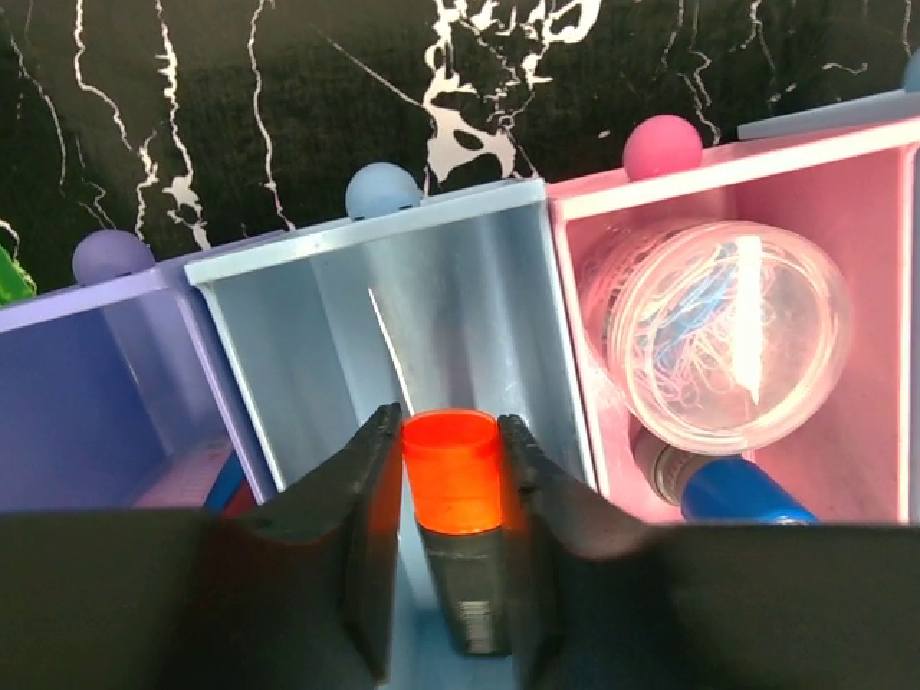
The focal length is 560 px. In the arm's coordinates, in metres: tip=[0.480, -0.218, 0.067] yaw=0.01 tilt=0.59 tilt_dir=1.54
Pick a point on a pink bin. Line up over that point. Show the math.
Pink bin: at (838, 187)
Spot straight below the gripper: (454, 422)
Error right in the image ≈ 0.090 m
Error up in the image ≈ 0.062 m
Image right, in the arm's axes = (cos(yaw), sin(yaw)) = (cos(0.01), sin(0.01)) = (1.000, 0.010)
Image up, in the arm's axes = (-sin(yaw), cos(yaw)) = (-0.010, 1.000)
Move = error right · image right + error up · image up = 0.090 · (1.000, 0.010) + 0.062 · (-0.010, 1.000) = (0.089, 0.063) m
Goal = tip + move = (0.480, -0.218) + (0.089, 0.063) = (0.569, -0.155) m
Distance to move = √(0.089² + 0.063²) = 0.109 m
Lined up already (within 0.02 m)? 0.109 ≥ 0.02, so no
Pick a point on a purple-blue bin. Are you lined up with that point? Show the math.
Purple-blue bin: at (122, 413)
Spot straight below the gripper: (454, 422)
Error right in the image ≈ -0.110 m
Error up in the image ≈ -0.013 m
Image right, in the arm's axes = (cos(yaw), sin(yaw)) = (cos(0.01), sin(0.01)) = (1.000, 0.010)
Image up, in the arm's axes = (-sin(yaw), cos(yaw)) = (-0.010, 1.000)
Move = error right · image right + error up · image up = -0.110 · (1.000, 0.010) + (-0.013) · (-0.010, 1.000) = (-0.110, -0.014) m
Goal = tip + move = (0.480, -0.218) + (-0.110, -0.014) = (0.370, -0.232) m
Distance to move = √((-0.110)² + (-0.014)²) = 0.111 m
Lined up (within 0.02 m)? 0.111 ≥ 0.02, so no
